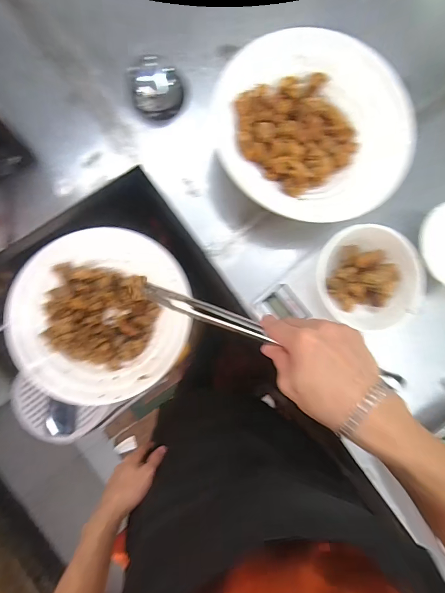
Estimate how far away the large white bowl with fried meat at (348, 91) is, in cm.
53.0
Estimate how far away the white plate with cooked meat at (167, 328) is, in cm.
59.3
